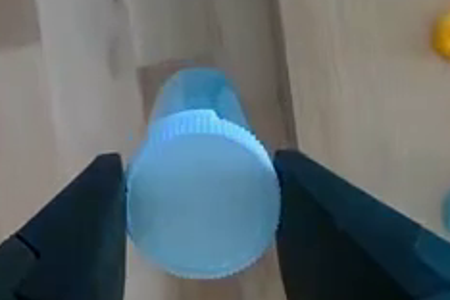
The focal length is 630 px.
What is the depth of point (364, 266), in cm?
6.8
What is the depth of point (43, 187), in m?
0.306
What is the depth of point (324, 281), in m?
0.079
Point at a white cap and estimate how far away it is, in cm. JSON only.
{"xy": [202, 177], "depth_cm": 9.8}
